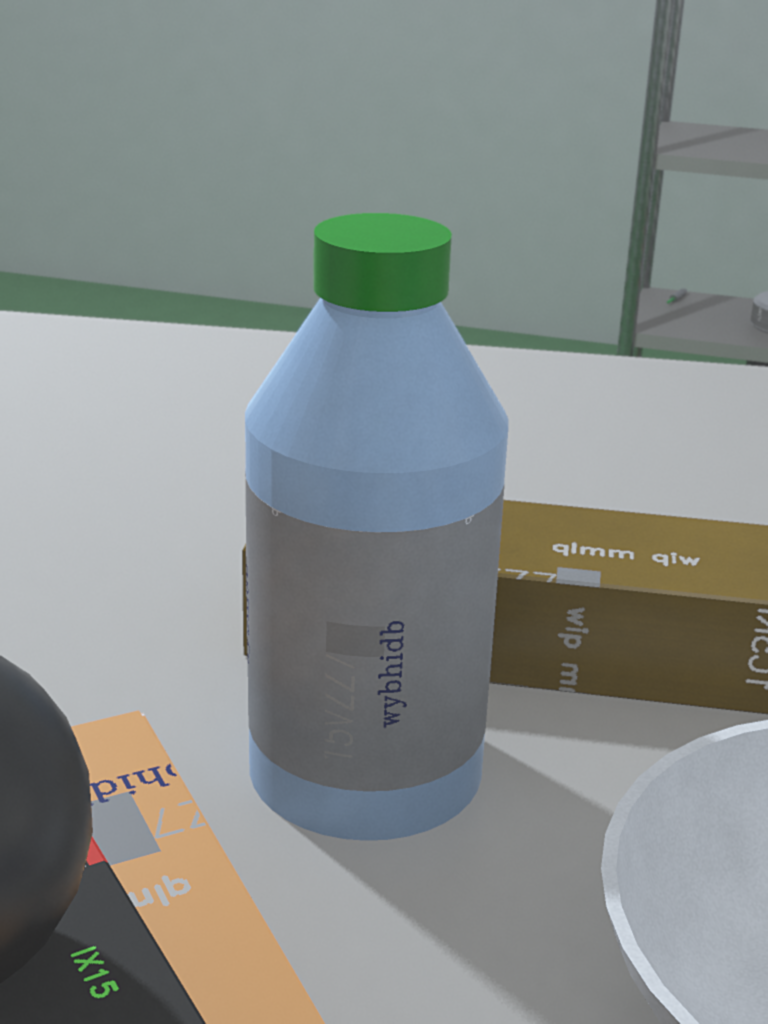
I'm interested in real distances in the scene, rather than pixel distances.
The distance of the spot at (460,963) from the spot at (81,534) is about 22.6 centimeters.
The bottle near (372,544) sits 32.0 centimeters from the camera.
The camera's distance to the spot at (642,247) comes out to 174.8 centimeters.
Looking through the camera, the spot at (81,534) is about 49.2 centimeters away.
